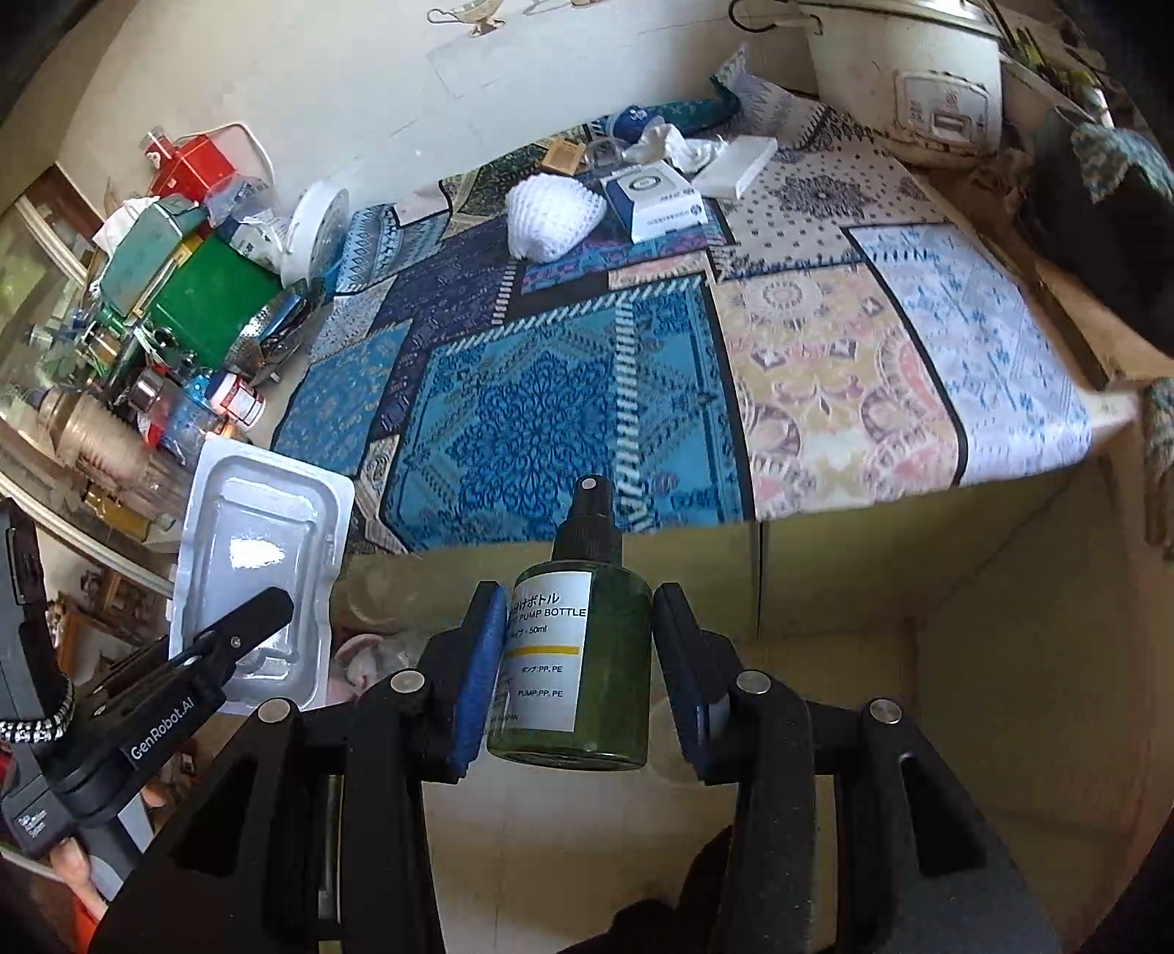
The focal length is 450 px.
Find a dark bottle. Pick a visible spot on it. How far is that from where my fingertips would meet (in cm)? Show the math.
Where the fingertips would meet: pixel (577, 609), depth ≈ 12.9 cm
Dark bottle: pixel (577, 657), depth ≈ 9.9 cm
Forward = object depth - fingertip depth = 9.9 - 12.9 = -3.0 cm
Right of the fingertips ≈ 0.0 cm
Down from the fingertips ≈ 0.3 cm
Distance = √(forward² + right² + down²) = √((-3.0)² + 0.0² + 0.3²) = 3.0 cm
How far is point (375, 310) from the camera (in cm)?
50.0
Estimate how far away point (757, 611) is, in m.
0.575
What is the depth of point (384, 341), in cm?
44.2
